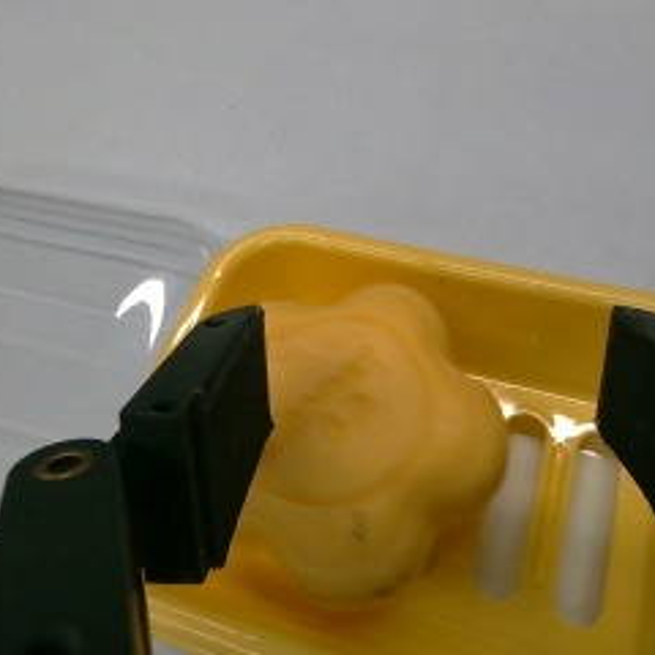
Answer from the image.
### For my lab report, what is the width of the flower-shaped yellow soap located at (380, 440)?
Approx. 1.7 inches

### What's the real length of the flower-shaped yellow soap located at (380, 440), longest dimension?
Approx. 2.4 inches

### What distance is the flower-shaped yellow soap located at (380, 440) from the camera at?
Approx. 4.2 inches

